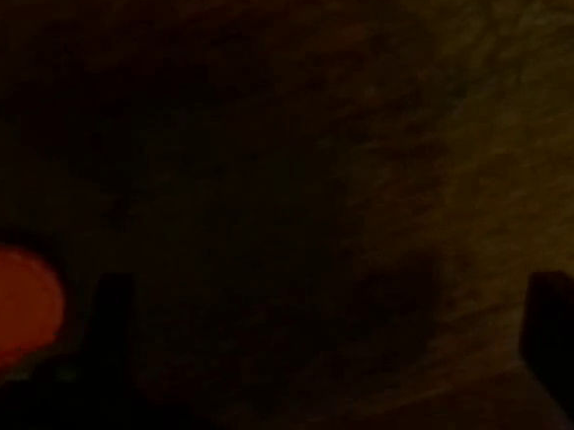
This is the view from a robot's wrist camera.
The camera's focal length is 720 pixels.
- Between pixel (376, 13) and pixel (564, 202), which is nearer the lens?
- Pixel (376, 13).
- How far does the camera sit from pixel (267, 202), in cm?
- 17.2 centimetres.
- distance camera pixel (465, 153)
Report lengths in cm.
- 17.7 centimetres.
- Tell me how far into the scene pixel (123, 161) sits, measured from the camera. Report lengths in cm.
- 15.9 centimetres.
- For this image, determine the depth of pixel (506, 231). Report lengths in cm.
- 19.2 centimetres.
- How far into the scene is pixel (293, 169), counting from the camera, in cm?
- 16.9 centimetres.
